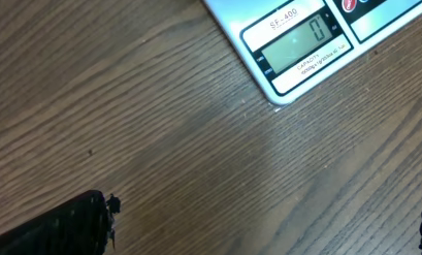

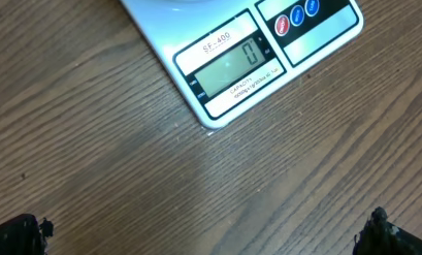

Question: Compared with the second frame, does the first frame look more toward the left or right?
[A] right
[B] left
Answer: [B] left

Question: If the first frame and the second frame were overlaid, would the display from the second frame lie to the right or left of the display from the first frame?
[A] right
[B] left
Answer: [B] left

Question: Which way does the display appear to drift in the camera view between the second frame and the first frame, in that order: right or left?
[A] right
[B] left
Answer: [A] right

